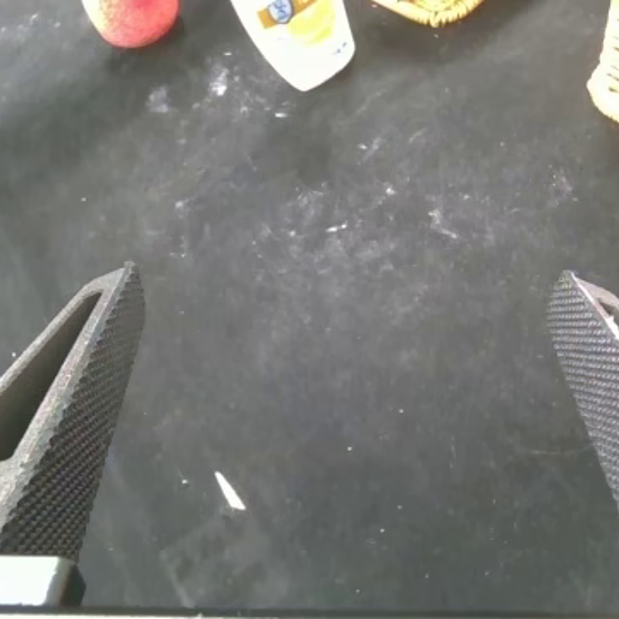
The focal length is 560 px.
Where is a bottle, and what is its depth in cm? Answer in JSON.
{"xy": [298, 28], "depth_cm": 32.6}
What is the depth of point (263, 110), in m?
0.369
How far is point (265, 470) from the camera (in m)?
0.266
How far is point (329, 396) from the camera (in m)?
0.271
